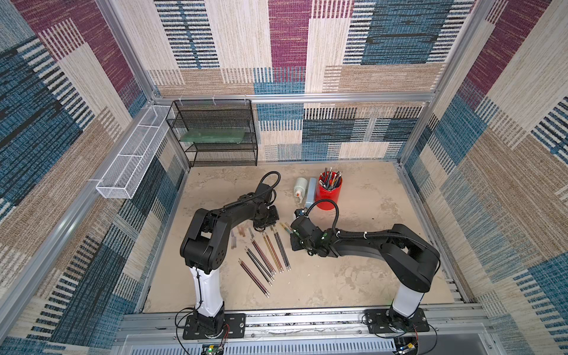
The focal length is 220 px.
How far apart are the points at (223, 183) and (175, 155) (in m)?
0.290
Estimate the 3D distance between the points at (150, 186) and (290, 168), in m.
0.658
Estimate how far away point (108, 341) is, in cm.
71.0
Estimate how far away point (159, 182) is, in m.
1.006
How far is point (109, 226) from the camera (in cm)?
72.3
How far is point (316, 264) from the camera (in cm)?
86.9
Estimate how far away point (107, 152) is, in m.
0.722
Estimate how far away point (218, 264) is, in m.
0.531
